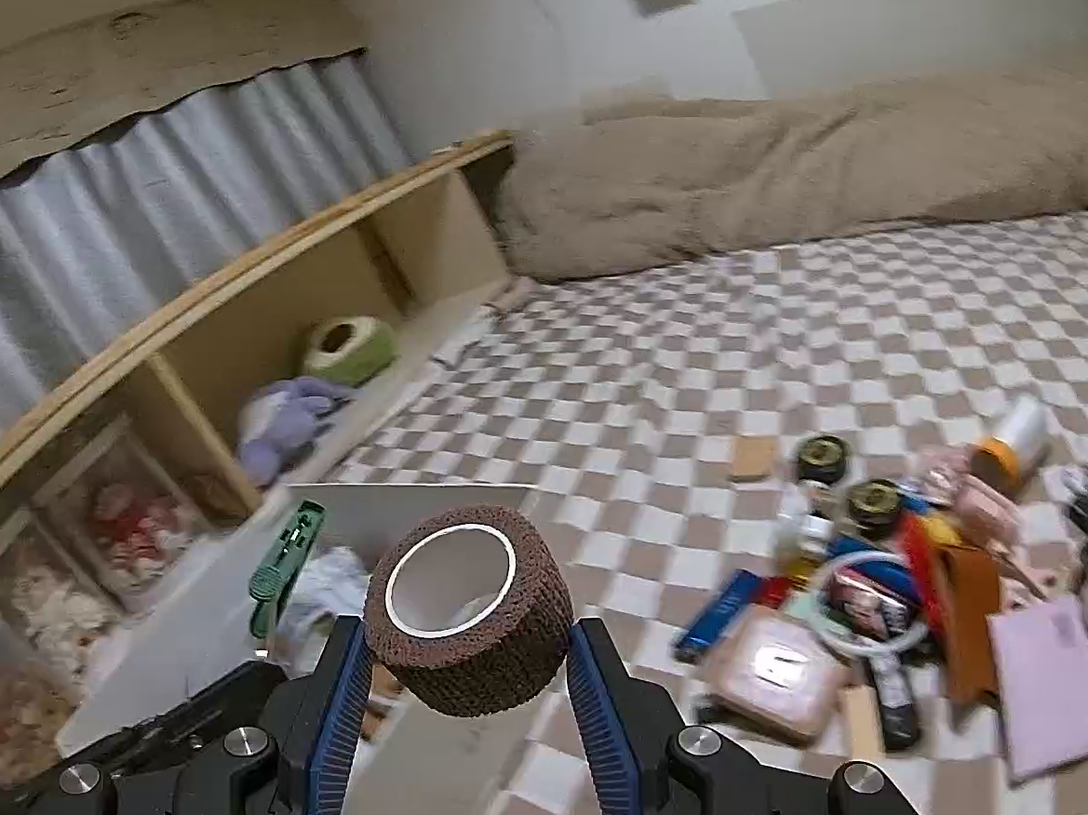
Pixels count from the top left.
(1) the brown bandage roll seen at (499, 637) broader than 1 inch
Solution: Yes.
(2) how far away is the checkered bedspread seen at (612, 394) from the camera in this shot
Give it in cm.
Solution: 63.4 centimeters.
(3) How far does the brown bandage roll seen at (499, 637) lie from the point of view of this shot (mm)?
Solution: 99 millimeters.
